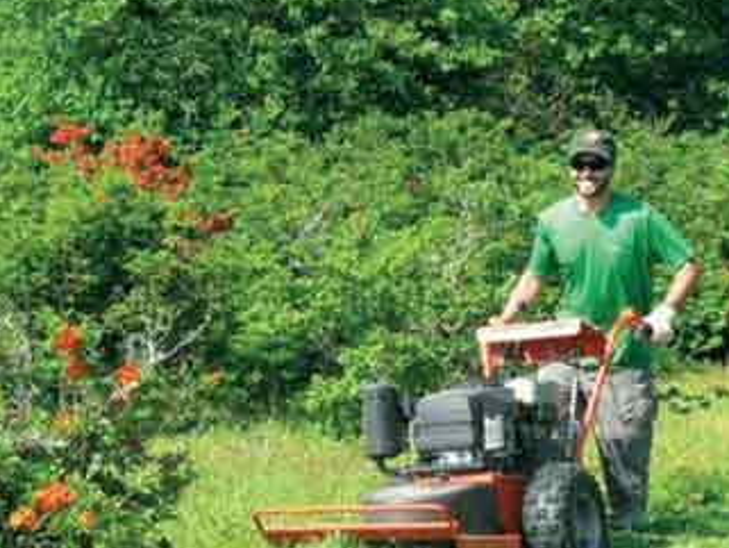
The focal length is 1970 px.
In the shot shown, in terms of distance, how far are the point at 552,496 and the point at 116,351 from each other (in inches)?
288

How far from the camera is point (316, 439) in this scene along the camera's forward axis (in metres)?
13.0

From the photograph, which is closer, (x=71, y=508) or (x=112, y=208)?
(x=71, y=508)

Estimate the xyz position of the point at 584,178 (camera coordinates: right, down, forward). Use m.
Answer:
(1.06, -0.46, 9.48)

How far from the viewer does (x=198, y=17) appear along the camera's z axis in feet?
67.1

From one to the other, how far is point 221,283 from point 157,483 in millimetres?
7951

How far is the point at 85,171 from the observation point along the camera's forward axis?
16.3 meters

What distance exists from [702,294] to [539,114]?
18.7 feet

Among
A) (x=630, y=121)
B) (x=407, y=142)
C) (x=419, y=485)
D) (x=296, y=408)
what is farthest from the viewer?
(x=630, y=121)

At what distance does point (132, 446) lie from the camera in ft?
23.0

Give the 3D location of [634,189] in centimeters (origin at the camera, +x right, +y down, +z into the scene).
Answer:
(261, -81, 1890)

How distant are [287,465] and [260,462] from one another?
25cm

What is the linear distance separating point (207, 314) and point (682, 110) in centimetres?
1468

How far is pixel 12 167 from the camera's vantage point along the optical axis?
17.7 m

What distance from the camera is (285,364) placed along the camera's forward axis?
14.7 meters

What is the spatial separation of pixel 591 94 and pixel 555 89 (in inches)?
17.8

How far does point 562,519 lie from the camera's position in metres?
8.51

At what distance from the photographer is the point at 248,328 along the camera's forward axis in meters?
13.9

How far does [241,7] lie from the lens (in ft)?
67.7

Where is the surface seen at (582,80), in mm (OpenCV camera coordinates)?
(2773, -2455, 24984)

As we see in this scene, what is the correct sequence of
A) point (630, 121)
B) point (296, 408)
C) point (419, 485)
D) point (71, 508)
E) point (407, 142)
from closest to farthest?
point (71, 508) → point (419, 485) → point (296, 408) → point (407, 142) → point (630, 121)

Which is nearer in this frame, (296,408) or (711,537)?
(711,537)

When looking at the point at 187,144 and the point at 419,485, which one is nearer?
the point at 419,485
